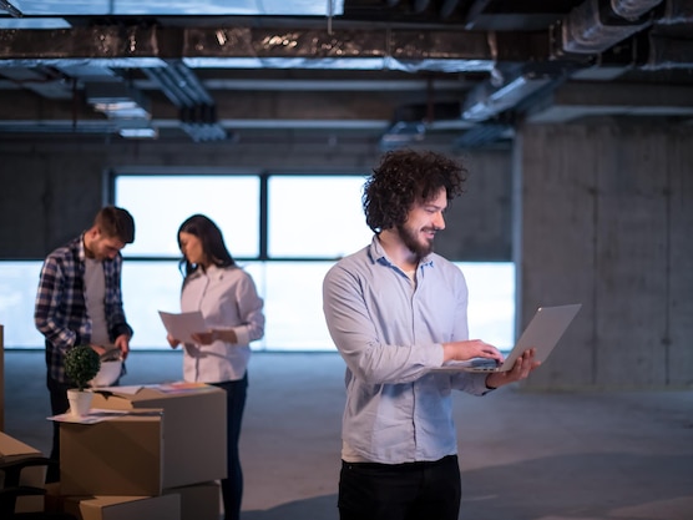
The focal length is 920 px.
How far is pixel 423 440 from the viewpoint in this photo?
7.45 ft

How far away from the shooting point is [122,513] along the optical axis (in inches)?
122

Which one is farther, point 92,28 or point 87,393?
point 92,28

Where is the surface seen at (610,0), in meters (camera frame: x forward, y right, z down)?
(4.30, 1.23, -1.21)

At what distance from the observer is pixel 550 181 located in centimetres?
863

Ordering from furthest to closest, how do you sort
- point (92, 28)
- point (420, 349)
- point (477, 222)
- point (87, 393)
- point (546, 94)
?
point (477, 222), point (546, 94), point (92, 28), point (87, 393), point (420, 349)

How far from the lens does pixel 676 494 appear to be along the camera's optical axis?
5053 millimetres

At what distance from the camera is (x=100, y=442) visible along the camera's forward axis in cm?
317

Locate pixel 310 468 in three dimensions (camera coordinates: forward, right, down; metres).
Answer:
(5.65, -0.22, 1.28)

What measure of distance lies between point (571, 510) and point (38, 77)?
5.23 metres

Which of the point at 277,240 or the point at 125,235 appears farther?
the point at 277,240

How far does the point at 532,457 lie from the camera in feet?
19.6

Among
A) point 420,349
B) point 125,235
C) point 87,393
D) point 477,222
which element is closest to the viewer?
point 420,349

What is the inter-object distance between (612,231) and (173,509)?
20.8 feet

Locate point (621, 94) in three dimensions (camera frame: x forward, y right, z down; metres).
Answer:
(7.78, 2.33, -1.40)

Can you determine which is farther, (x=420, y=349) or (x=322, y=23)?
(x=322, y=23)

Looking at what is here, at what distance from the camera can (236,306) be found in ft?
13.7

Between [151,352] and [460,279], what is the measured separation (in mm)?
9951

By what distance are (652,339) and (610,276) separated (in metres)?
0.73

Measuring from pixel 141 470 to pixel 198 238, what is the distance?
1.21 metres

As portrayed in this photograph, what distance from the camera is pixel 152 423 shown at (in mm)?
3225

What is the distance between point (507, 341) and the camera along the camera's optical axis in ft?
42.3

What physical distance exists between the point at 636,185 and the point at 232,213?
564cm
